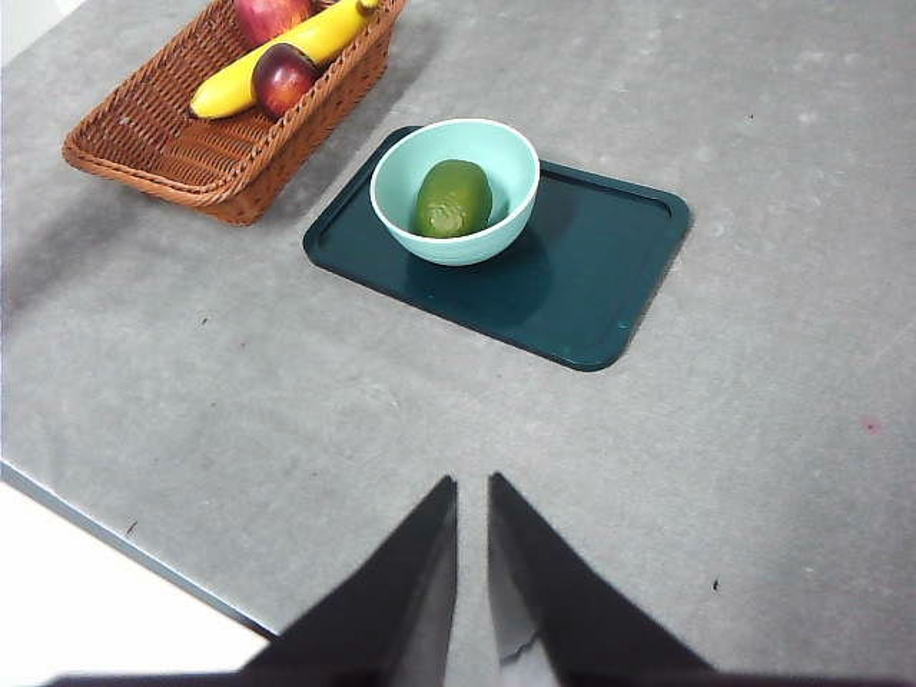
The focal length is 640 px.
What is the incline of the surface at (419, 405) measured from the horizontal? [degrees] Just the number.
0
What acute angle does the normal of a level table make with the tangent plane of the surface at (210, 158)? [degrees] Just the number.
90
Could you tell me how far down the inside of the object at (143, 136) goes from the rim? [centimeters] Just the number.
5.4
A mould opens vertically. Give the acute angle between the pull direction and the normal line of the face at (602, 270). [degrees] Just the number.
1
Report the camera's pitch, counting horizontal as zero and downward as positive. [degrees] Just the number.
56
